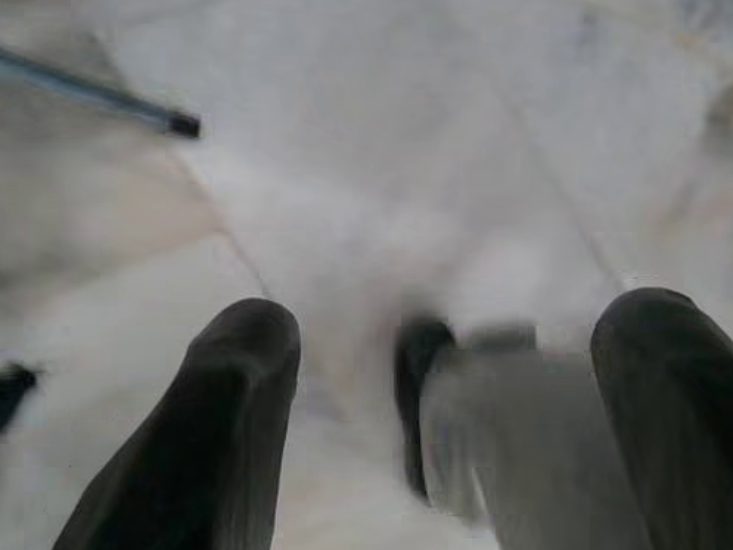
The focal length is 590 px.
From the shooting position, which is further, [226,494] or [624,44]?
[624,44]

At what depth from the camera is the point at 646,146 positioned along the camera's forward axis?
0.624 metres

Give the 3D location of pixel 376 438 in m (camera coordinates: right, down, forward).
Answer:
(0.011, 0.172, 0.622)

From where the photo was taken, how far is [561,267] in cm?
62.5

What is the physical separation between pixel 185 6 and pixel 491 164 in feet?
1.152

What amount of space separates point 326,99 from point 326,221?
12.5 cm

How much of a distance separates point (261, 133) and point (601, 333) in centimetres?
56.6

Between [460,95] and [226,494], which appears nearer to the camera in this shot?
[226,494]

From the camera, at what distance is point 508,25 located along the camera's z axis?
2.048 feet

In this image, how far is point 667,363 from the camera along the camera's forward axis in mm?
76

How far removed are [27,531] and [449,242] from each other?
53.3cm

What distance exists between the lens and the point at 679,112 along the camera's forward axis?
623 millimetres

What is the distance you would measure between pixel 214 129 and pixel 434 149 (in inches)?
8.89

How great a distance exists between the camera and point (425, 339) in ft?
1.990

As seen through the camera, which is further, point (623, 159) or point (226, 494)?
point (623, 159)

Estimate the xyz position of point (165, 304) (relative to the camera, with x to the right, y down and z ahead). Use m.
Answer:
(-0.205, 0.031, 0.623)

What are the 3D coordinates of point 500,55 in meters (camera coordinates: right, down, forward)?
(0.140, -0.228, 0.625)

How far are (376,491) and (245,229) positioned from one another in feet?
1.002

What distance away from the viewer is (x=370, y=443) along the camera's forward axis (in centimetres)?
62.0

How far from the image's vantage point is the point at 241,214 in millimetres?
626

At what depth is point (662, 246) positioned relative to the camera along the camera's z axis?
0.625 metres
